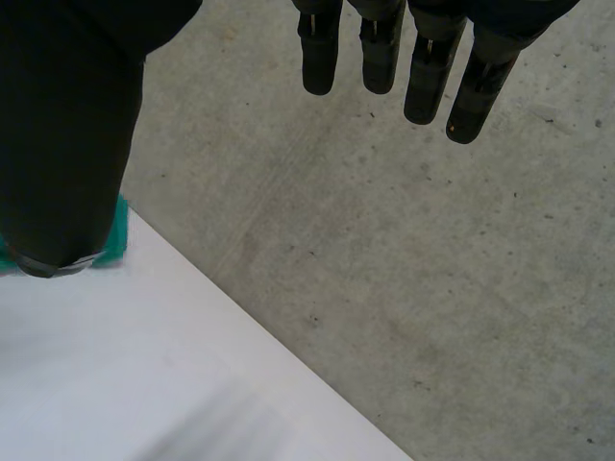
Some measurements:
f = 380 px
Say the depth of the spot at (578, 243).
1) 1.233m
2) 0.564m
2

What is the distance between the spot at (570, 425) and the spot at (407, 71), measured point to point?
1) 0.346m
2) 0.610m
2

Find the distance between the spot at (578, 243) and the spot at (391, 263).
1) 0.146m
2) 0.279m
2

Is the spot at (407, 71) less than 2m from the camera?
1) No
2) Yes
2

